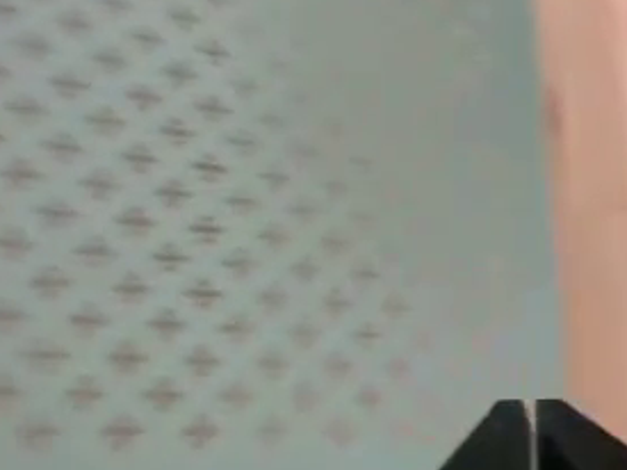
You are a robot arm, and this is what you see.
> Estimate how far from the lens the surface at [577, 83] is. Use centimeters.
43.5 centimeters or so.
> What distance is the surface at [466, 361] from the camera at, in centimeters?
It's 18.8 centimeters away.
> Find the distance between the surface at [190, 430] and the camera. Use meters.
About 0.167 meters.
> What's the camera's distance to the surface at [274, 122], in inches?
Maybe 7.7 inches.
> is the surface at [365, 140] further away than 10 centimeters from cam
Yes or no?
Yes
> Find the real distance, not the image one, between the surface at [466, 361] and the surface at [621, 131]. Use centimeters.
They're about 30.4 centimeters apart.
